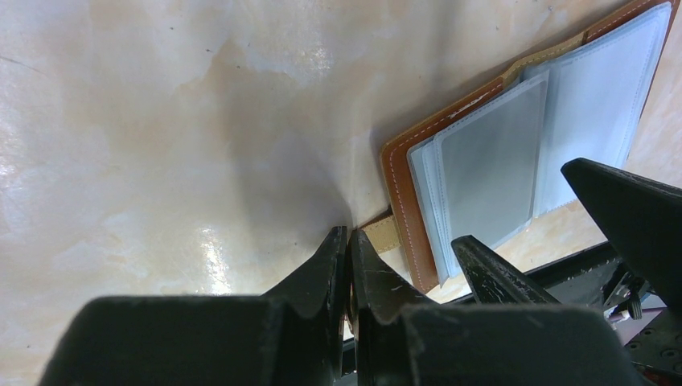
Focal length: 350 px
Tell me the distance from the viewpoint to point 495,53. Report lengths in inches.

5.3 in

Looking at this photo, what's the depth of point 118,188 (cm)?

10.1 cm

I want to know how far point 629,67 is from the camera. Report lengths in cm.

15.7 cm

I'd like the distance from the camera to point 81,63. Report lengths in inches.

3.2 in

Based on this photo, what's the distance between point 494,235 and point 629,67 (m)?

0.098 m

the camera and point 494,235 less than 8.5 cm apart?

No

